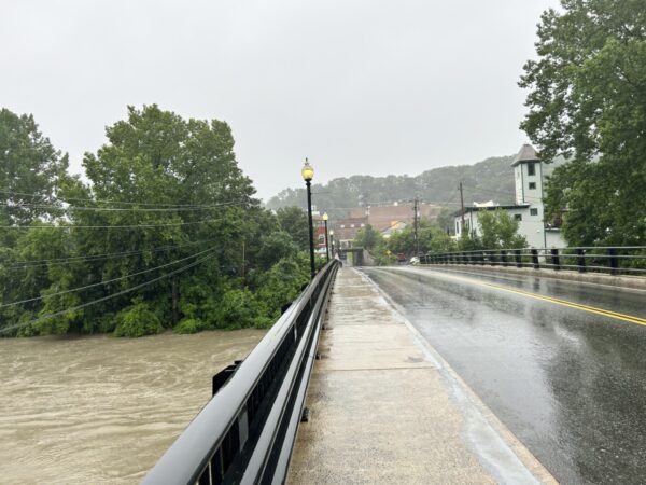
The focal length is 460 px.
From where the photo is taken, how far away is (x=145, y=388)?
28.5 metres

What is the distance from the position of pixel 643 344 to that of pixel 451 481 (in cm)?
571

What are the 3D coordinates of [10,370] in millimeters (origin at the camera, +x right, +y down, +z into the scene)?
(-24065, 9816, 35344)

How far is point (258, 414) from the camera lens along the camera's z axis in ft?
9.16

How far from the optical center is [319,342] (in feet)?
27.9

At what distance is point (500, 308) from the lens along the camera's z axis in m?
11.9

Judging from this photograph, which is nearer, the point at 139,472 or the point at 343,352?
the point at 343,352

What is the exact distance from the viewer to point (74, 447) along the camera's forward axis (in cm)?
1881

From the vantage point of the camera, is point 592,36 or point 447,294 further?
point 592,36

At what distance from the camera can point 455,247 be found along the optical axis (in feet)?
208

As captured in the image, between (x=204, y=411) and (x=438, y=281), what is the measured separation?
21.5 metres

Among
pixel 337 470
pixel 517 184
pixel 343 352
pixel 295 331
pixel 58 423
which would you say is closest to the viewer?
pixel 337 470

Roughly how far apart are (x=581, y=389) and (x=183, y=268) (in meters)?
43.5

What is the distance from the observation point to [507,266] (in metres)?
29.0

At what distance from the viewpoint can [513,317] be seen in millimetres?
10492

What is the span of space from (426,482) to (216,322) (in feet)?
144

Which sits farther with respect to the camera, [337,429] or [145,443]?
[145,443]

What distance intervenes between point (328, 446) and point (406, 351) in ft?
12.4

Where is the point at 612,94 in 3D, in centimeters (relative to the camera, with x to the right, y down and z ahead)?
(1418, -726, 2253)

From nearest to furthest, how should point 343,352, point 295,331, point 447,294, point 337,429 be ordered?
point 337,429 → point 295,331 → point 343,352 → point 447,294

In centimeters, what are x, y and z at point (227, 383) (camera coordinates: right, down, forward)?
(-45, 66, 217)

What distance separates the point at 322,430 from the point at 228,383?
2490mm

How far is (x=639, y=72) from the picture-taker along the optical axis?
21266mm
